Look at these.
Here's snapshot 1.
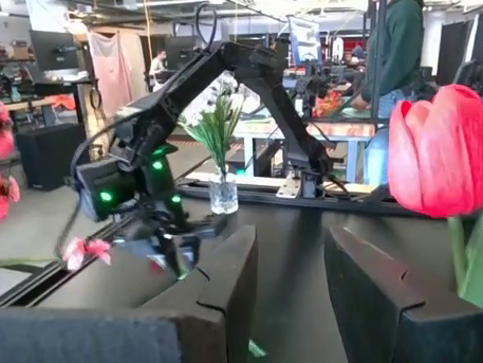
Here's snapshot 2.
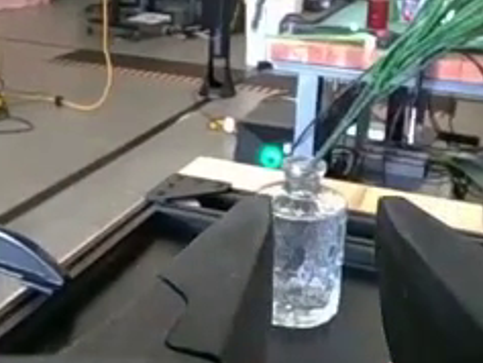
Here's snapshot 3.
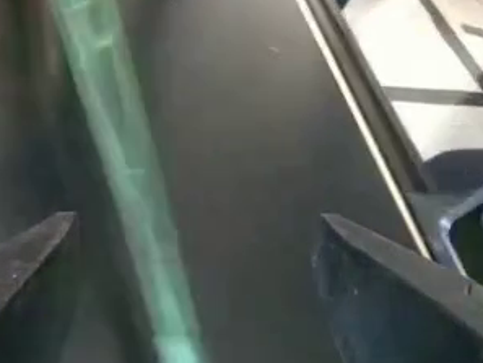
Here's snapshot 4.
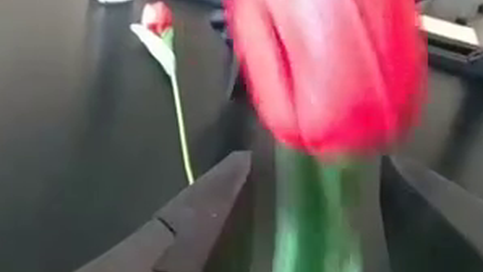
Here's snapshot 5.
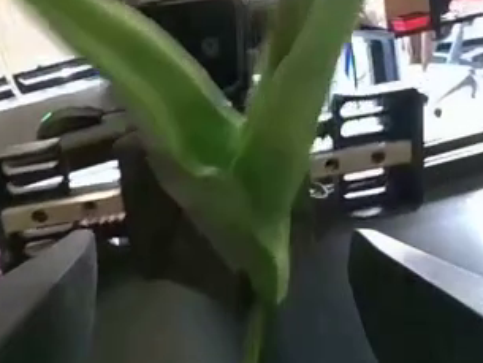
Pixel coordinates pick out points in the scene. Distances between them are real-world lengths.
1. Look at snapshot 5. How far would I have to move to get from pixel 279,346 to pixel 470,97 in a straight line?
Pixel 470,97 lies at a distance from pixel 279,346 of about 340.3 centimetres.
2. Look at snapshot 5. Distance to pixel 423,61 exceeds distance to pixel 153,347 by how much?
The distance from the camera to pixel 423,61 exceeds that to pixel 153,347 by 290.5 centimetres.
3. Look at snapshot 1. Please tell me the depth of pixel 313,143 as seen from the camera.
The depth of pixel 313,143 is 76.8 centimetres.
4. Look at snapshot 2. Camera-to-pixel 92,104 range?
The z-distance from the camera to pixel 92,104 is 386.4 centimetres.
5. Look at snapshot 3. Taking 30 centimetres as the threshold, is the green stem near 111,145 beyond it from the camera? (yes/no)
no
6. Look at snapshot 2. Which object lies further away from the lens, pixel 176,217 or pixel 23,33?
Comparing pixel 23,33 and pixel 176,217, the more distant object is pixel 23,33.
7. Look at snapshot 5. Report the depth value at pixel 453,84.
Pixel 453,84 appears at a camera distance of 336.5 centimetres.
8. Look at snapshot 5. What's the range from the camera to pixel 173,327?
The estimated depth of pixel 173,327 from the camera is 40.4 centimetres.
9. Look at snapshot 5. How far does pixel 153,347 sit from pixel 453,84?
A string stretched from pixel 453,84 to pixel 153,347 would measure 336.7 centimetres.
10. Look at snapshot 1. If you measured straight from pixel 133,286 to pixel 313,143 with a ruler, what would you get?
The estimated distance from pixel 313,143 to pixel 133,286 is 47.0 centimetres.
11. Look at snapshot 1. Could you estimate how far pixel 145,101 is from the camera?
The range from the camera to pixel 145,101 is 51.3 centimetres.
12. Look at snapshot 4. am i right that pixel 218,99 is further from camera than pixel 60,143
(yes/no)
yes
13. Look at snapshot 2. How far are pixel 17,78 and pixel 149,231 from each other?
The direct distance between pixel 17,78 and pixel 149,231 works out to 405.3 centimetres.
